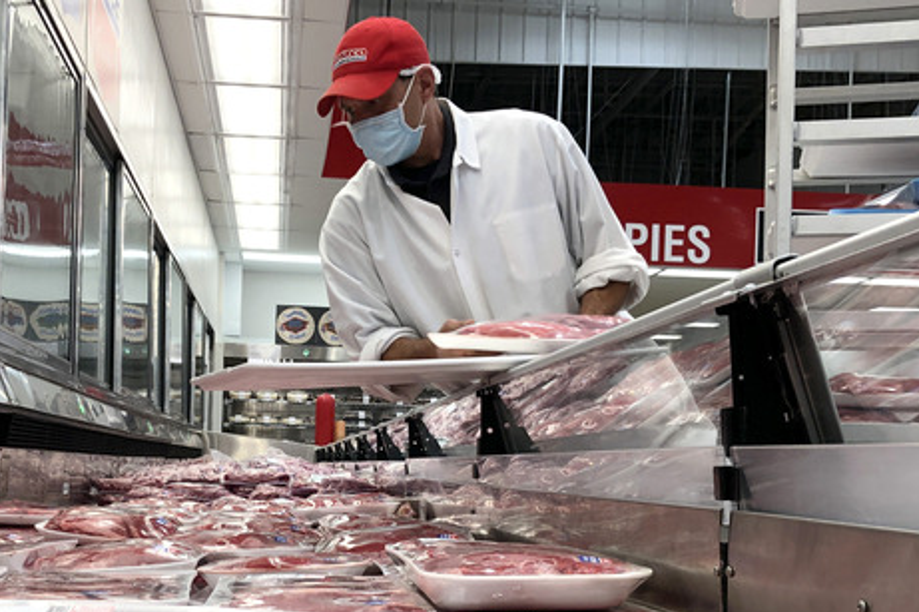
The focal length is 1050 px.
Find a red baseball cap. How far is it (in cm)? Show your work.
Location: (371, 60)
Edges: (317, 102), (415, 30)
Size in the image = √((415 − 317)² + (102 − 30)²) = 122 px
Physical size ≈ 22.6 cm
Distance from the camera = focal length × physical size / size in the image = 1050 × 22.6 / 122 = 194.5 cm
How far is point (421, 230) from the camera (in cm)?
225.0
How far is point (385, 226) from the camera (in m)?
2.273
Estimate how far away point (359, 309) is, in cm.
217.2
